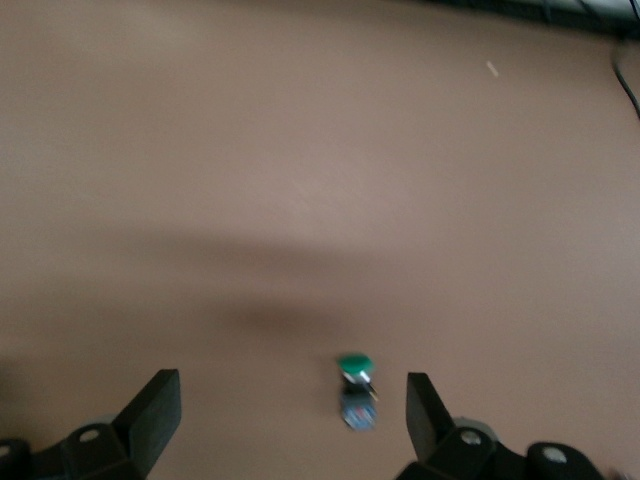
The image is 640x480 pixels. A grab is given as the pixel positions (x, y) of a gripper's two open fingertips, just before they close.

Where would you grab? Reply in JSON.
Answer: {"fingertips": [[332, 388], [379, 385]]}

